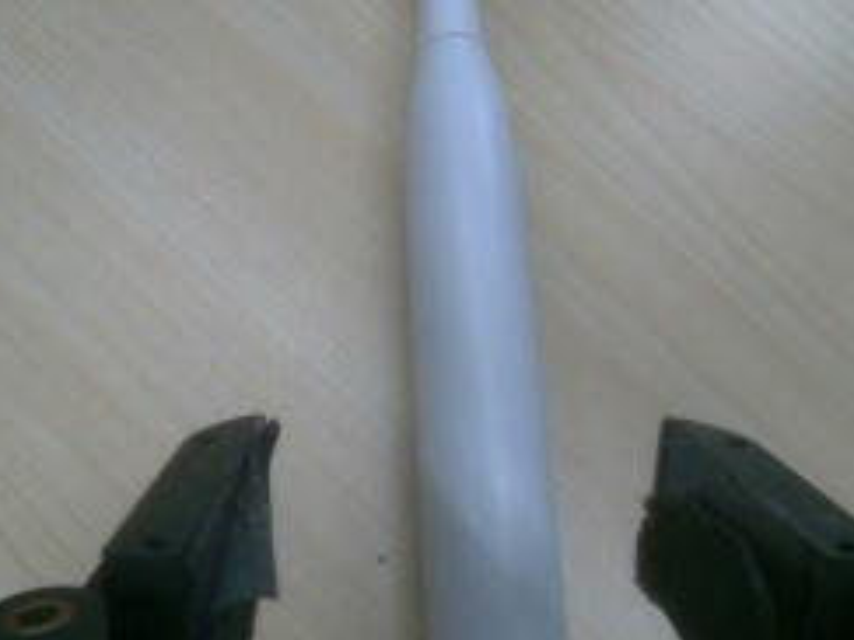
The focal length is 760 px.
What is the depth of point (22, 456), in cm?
15.2
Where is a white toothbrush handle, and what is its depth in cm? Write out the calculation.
Position in the image: (484, 421)
Endpoints: (414, 387), (540, 380)
Size in pixels = sqrt((540 - 414)^2 + (387 - 380)^2) = 126 px
True size: about 2.4 cm
Distance from the camera = focal length * true size / size in pixels = 760 * 2.4 / 126 = 14.5 cm
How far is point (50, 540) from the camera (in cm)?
14.8
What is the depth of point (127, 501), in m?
0.152
